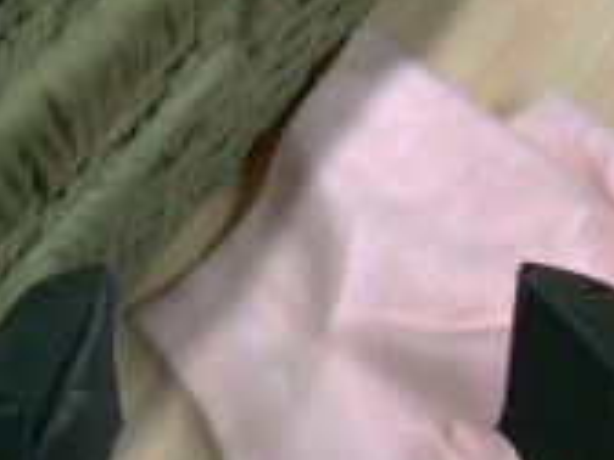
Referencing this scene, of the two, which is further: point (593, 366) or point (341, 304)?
point (341, 304)

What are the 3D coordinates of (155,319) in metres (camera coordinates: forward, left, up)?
(0.197, 0.039, -0.023)

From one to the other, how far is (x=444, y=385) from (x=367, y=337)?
0.022 m

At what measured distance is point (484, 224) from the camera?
0.212m

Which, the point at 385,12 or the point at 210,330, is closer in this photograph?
the point at 210,330

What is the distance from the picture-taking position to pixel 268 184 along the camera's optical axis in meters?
0.218

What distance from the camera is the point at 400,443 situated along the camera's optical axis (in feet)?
0.647

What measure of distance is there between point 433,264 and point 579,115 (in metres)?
0.090

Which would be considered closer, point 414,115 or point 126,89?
point 126,89

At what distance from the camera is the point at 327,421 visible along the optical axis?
196mm

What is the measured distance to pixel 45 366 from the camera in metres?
0.075

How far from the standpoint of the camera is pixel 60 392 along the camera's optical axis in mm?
75

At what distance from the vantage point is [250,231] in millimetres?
214

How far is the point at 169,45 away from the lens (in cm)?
10.2

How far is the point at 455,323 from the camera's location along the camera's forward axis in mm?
199

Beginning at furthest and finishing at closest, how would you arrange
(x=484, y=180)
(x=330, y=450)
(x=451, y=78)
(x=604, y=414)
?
(x=451, y=78) → (x=484, y=180) → (x=330, y=450) → (x=604, y=414)

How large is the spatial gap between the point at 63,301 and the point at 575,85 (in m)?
0.222

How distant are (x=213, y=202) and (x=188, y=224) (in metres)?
0.010

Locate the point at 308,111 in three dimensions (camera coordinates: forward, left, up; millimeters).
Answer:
(221, 0, 32)

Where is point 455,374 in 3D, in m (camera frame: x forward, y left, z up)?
(0.198, -0.036, -0.036)

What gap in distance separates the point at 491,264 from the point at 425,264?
0.67 inches

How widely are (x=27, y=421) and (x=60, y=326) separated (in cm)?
1.7

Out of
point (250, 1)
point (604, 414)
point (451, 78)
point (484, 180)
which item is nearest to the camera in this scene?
point (604, 414)
